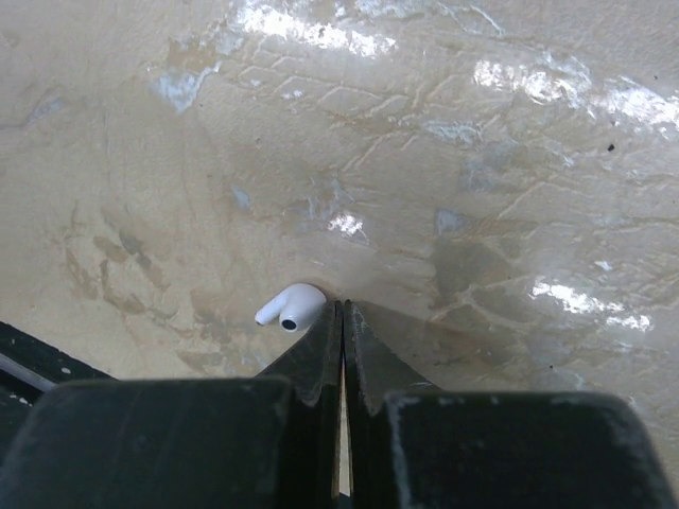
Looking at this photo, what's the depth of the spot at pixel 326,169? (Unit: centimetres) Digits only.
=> 14.2
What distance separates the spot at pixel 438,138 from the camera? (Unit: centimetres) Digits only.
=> 12.8
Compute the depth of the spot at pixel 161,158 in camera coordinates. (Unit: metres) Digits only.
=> 0.163
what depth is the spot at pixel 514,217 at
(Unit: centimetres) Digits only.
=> 12.6
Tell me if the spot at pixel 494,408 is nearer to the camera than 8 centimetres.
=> Yes.
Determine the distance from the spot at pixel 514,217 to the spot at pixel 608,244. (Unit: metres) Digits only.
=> 0.027
